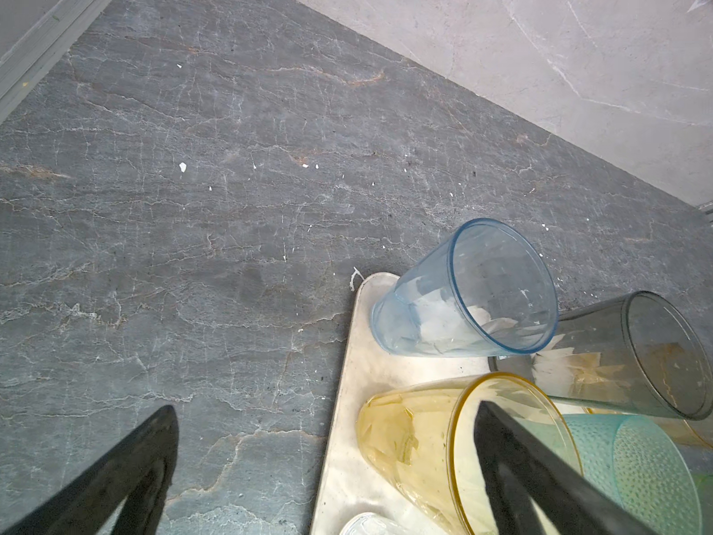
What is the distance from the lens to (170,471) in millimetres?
89

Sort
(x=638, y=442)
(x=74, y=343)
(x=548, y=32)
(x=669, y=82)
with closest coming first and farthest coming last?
(x=74, y=343) < (x=638, y=442) < (x=548, y=32) < (x=669, y=82)

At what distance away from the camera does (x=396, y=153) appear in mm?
405

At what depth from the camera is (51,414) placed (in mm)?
193

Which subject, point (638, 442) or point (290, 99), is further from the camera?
point (290, 99)

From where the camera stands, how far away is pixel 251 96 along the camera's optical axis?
343mm

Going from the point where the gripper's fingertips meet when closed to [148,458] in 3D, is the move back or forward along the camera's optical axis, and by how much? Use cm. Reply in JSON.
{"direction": "back", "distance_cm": 1.8}

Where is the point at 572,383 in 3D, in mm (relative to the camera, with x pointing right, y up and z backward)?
(176, -89, -270)

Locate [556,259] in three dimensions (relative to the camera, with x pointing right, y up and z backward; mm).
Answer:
(284, 12, -459)

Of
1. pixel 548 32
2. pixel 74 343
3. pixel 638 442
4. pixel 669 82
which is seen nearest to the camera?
pixel 74 343

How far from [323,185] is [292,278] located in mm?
114

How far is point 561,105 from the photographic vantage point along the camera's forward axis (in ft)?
1.824

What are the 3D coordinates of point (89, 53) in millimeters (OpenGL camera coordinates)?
(-283, 212, -281)

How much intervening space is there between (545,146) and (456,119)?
188 mm

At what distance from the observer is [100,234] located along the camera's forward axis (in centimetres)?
23.7

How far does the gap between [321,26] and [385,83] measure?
126mm

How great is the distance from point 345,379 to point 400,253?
148 millimetres

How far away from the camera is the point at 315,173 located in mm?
344

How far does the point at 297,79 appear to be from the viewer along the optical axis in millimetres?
380

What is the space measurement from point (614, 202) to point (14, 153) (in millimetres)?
832

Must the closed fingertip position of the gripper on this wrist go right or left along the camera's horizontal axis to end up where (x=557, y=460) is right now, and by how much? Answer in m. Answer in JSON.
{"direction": "right", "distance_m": 0.057}

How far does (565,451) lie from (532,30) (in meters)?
0.532

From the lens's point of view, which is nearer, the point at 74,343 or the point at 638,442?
the point at 74,343

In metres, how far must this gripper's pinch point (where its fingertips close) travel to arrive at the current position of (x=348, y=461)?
0.195

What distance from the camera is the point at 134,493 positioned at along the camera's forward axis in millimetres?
78

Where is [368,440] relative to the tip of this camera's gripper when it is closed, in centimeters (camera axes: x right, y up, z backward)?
(1.8, -8.1, -14.9)

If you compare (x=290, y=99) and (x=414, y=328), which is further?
(x=290, y=99)
